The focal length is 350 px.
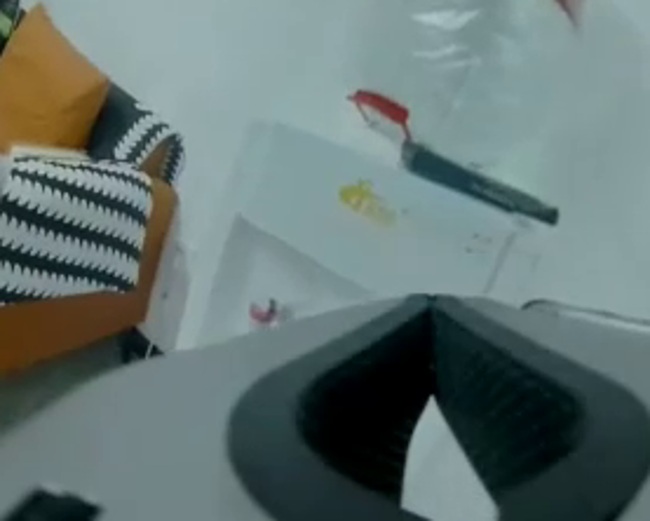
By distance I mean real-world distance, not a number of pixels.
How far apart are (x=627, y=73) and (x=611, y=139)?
12.1cm

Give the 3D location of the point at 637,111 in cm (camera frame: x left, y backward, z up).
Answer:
(-49.5, -38.9, 20.5)

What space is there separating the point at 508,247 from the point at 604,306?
39.9cm

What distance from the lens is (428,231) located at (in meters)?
0.290

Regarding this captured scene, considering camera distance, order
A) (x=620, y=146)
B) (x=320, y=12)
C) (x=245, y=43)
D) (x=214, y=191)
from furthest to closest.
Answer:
(x=214, y=191) > (x=245, y=43) > (x=320, y=12) > (x=620, y=146)

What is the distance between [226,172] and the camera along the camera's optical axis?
0.769 metres

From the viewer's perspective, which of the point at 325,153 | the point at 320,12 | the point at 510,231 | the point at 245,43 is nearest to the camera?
the point at 510,231

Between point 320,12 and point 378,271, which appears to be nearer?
point 378,271

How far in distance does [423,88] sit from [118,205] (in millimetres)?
622

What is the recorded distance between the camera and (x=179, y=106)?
31.12 inches

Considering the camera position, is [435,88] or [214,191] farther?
[214,191]

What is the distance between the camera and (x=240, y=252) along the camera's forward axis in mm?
394

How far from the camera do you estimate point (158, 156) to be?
0.796m

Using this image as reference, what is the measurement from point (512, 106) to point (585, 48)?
0.315m

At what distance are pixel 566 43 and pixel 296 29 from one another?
541 millimetres

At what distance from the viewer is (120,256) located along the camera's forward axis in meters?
0.711

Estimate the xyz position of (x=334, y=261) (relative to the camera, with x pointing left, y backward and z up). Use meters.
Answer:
(-0.008, -0.332, -0.001)

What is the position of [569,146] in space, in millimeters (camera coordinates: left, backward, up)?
(-384, -455, 160)

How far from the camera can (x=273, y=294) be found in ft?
1.353

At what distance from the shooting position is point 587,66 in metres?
0.403

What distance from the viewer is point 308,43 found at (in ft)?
2.033

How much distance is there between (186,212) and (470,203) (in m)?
0.716

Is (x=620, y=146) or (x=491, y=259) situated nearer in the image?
(x=491, y=259)
